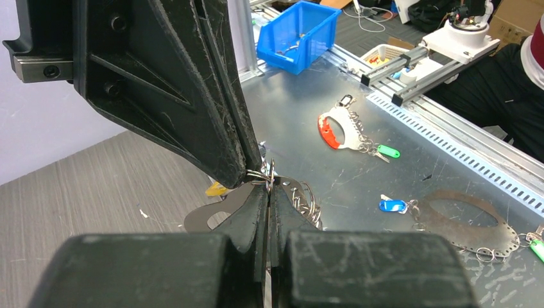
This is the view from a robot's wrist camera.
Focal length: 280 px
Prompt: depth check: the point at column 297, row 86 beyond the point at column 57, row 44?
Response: Yes.

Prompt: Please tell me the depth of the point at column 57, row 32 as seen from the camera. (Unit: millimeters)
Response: 114

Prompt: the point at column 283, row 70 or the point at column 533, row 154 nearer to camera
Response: point at column 533, row 154

